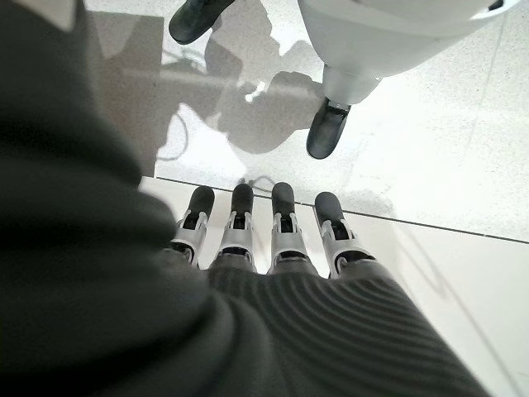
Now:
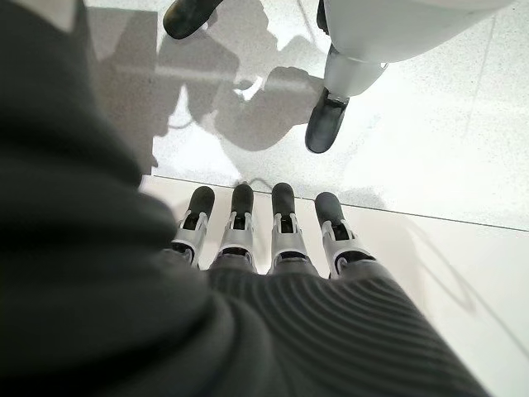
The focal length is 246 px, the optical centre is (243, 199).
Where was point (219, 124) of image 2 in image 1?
[222, 127]
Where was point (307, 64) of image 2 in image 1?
[309, 70]
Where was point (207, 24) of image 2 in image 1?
[211, 29]
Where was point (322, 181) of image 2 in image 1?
[323, 187]
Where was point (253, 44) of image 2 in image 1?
[256, 49]
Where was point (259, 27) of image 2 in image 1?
[262, 33]
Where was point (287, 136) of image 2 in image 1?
[288, 140]
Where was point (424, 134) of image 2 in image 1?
[427, 142]
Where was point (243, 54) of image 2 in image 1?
[247, 59]
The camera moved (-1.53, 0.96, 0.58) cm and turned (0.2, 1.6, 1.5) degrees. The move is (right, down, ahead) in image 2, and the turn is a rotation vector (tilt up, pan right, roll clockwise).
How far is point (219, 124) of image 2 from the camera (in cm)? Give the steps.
Same point in image 1: (222, 127)
Lens distortion: small
With the camera's turn undone = (222, 127) rotated by (-0.2, -1.6, -1.5) degrees = (213, 128)
Parallax in x = 213 - 219 = -6 px, too small to triangulate
Depth by eye ≈ 55.8 cm
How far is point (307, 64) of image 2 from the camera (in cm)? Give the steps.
Same point in image 1: (309, 70)
Lens distortion: small
With the camera's turn undone = (309, 70) rotated by (-0.2, -1.6, -1.5) degrees = (298, 70)
Parallax in x = 298 - 307 = -9 px, too small to triangulate
Depth by eye ≈ 49.8 cm
